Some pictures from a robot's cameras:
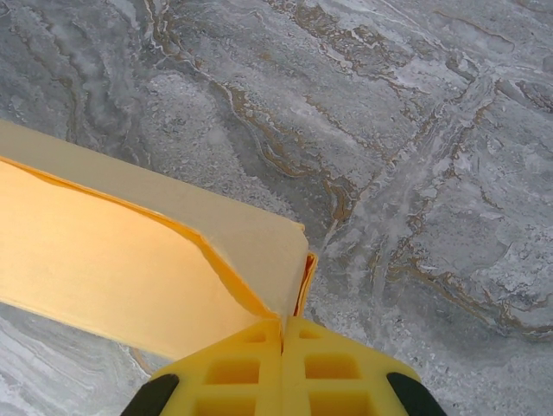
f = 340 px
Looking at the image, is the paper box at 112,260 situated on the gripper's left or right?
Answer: left
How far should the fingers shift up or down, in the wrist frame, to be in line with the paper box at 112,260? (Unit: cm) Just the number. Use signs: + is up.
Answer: 1.8
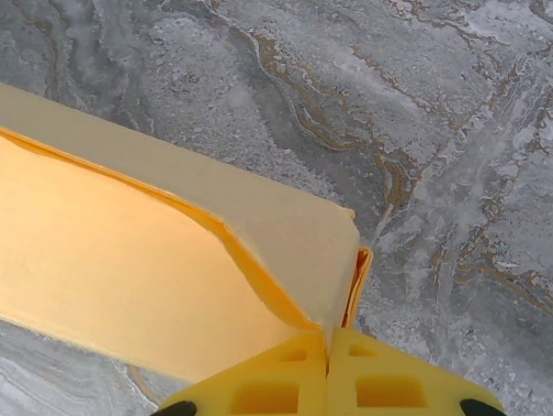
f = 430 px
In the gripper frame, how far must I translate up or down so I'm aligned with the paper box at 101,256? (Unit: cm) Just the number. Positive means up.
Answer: 1.9
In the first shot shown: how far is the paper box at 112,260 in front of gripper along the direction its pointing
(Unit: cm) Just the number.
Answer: 1.0
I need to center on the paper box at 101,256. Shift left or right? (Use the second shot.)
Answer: left
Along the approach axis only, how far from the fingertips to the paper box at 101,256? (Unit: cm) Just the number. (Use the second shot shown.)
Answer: 0.9
